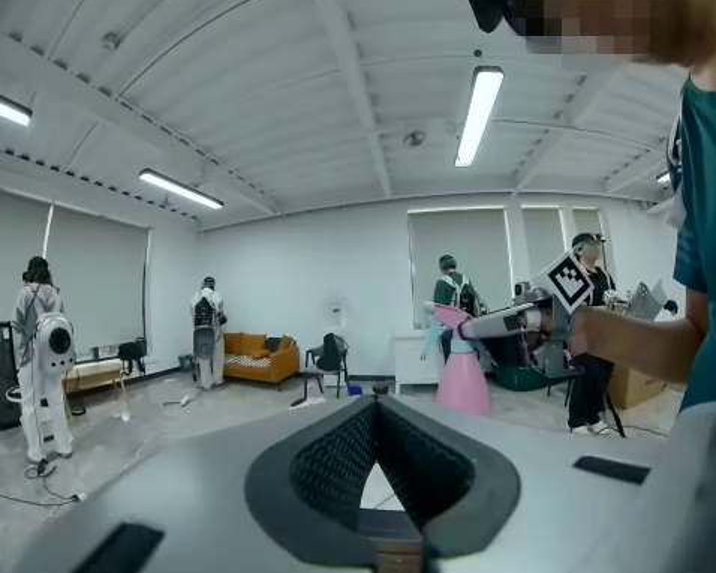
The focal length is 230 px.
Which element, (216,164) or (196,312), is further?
(196,312)

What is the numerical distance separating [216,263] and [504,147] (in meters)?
5.50

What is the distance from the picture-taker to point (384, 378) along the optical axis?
3.52 metres

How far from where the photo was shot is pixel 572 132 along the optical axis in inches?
58.06

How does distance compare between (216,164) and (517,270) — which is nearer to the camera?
(216,164)

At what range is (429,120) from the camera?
1.77 metres

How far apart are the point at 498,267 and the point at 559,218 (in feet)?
5.08

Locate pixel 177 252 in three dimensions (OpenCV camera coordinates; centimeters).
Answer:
(-378.4, -68.1, 409.7)

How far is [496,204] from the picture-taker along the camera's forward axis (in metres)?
3.21

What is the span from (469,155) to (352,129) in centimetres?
127.9

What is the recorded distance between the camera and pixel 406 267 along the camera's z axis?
352.8 centimetres

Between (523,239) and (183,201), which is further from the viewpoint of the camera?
(183,201)

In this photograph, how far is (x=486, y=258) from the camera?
328.2 cm

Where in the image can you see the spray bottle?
(462,374)

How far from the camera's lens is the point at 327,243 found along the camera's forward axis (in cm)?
386.4

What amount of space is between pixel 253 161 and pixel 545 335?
130.93 inches

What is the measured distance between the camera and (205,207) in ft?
12.95

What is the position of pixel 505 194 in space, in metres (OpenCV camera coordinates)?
(2.466, -1.573, 3.171)
